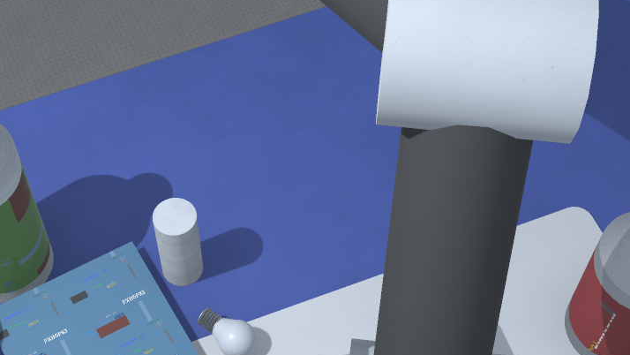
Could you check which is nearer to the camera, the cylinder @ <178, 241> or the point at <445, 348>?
The point at <445, 348>, by the look of it.
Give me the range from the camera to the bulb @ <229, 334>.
76.9 cm, roughly.
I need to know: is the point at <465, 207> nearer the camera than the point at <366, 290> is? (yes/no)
Yes
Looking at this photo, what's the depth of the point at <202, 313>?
Estimated at 78.4 cm.
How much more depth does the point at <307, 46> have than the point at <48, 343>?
About 17.3 cm further away.
